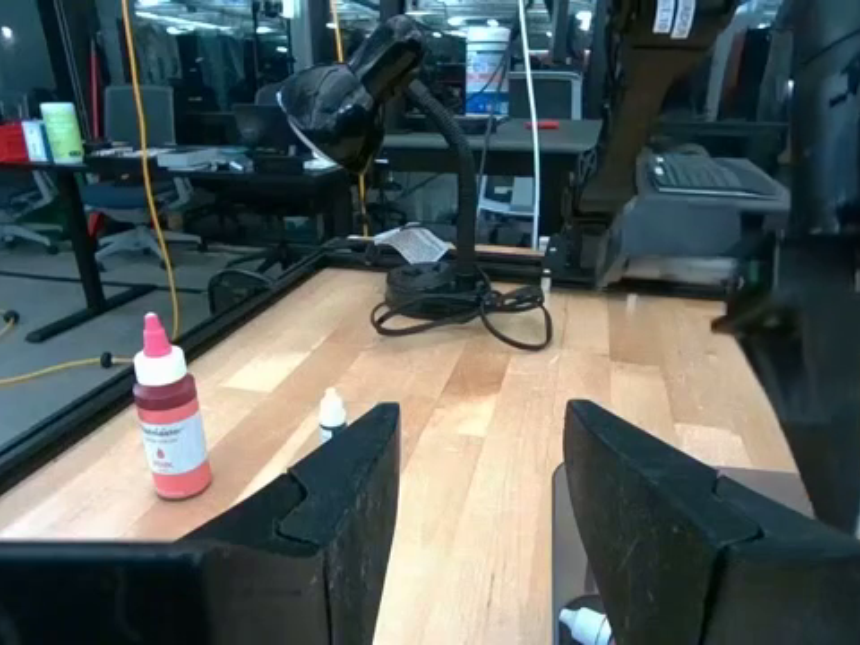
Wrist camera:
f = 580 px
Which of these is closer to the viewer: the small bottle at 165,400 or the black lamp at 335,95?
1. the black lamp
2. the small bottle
2. the small bottle

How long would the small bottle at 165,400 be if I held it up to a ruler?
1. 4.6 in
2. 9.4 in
1. 4.6 in

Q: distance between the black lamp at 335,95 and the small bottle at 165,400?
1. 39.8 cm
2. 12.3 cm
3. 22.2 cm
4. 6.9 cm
1. 39.8 cm

